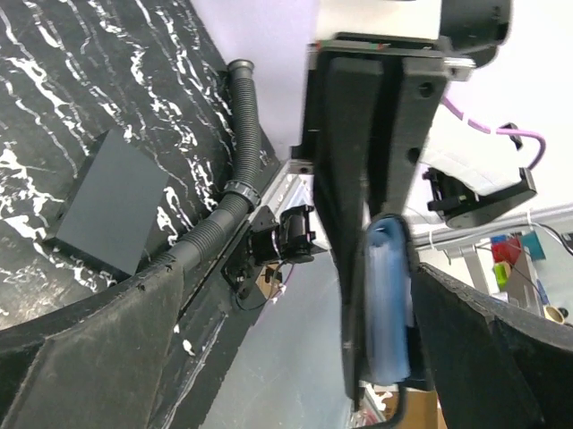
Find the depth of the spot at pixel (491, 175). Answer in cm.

41.3 centimeters.

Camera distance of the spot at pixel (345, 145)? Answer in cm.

18.7 centimeters.

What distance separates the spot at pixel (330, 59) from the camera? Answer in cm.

17.4 centimeters.

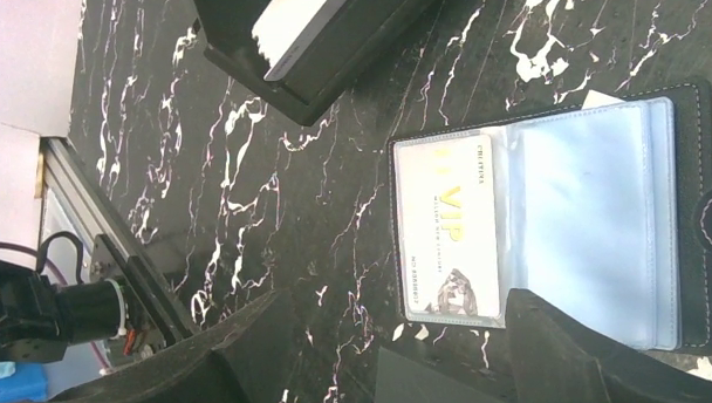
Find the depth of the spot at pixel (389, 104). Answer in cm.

29.0 centimeters.

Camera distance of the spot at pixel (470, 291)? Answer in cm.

23.9 centimeters.

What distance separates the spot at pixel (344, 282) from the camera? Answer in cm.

32.1 centimeters.

